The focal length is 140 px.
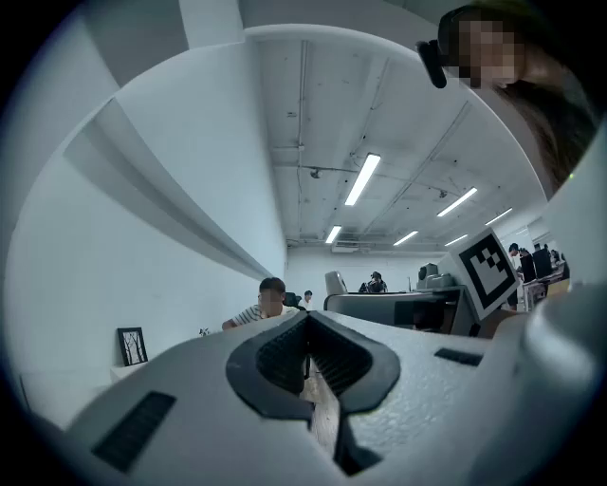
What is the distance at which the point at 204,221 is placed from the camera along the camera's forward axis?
2.445 ft

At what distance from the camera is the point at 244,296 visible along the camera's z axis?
1.595 metres

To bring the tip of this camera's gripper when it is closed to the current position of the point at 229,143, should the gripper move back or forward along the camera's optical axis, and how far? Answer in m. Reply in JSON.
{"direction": "forward", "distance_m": 0.669}

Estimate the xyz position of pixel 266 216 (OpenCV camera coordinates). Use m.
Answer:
(-0.545, -0.363, 2.029)

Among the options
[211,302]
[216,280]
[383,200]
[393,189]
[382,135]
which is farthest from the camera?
[383,200]

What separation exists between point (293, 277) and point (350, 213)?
265.2 centimetres

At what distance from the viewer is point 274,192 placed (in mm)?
2475

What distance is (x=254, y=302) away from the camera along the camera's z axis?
1977mm

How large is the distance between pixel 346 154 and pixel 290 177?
1.046 meters

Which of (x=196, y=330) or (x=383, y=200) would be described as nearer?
(x=196, y=330)

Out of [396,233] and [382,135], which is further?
[396,233]

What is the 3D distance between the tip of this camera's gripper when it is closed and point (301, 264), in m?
4.643

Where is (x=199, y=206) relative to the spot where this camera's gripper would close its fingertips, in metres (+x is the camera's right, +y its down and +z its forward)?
(-0.522, -0.227, 0.492)

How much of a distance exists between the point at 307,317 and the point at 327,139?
2318mm

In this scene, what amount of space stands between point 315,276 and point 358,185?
3210 mm

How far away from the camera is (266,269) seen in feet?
6.796

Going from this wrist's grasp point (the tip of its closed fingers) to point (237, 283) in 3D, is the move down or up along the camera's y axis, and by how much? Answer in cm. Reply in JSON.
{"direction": "down", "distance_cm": 39.6}

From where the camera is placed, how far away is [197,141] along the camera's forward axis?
0.494 meters

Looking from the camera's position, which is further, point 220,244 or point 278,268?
point 278,268

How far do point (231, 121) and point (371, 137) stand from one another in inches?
76.68

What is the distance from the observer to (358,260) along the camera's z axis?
4.753m

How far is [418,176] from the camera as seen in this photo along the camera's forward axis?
7.405 feet

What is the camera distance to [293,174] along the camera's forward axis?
237.8 cm

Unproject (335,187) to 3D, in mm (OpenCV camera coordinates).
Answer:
(638, -1126, 2821)

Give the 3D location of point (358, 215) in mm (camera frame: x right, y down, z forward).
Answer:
(1458, -704, 3724)

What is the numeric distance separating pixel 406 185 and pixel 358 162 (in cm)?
129.9

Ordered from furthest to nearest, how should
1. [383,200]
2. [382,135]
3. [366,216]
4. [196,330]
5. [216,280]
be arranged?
[366,216], [383,200], [382,135], [216,280], [196,330]
